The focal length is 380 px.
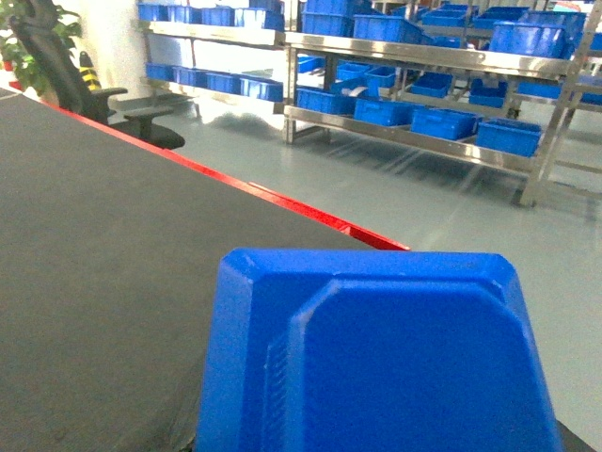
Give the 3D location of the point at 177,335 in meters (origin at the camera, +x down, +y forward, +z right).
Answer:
(0.098, 0.371, -0.129)

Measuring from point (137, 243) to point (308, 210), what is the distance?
26.0 cm

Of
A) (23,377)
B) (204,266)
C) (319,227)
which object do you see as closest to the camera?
(23,377)

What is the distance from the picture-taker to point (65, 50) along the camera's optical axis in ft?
5.091

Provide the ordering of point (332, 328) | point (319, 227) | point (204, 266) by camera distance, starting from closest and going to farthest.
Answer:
point (332, 328), point (204, 266), point (319, 227)

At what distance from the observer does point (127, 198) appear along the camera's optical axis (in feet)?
2.062

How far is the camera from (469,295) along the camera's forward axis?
0.064 meters

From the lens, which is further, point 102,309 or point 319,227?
point 319,227

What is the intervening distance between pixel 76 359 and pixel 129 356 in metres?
0.044

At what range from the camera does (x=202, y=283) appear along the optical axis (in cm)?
44.4

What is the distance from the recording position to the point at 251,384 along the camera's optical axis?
66 millimetres

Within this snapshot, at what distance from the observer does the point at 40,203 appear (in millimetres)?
595

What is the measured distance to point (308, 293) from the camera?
7.3 cm

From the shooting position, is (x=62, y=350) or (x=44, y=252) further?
(x=44, y=252)

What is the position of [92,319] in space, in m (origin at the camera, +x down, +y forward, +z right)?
(0.085, 0.383, -0.218)

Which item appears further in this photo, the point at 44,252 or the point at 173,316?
the point at 44,252

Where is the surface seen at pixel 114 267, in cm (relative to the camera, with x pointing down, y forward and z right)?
(3.9, 46.0, -23.6)

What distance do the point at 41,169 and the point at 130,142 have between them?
0.202 meters

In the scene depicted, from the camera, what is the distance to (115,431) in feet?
0.931

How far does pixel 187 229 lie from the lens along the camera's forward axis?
21.69 inches

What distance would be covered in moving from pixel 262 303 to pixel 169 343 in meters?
0.329

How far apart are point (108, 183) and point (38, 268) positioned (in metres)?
0.266

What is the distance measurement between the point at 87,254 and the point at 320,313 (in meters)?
0.506
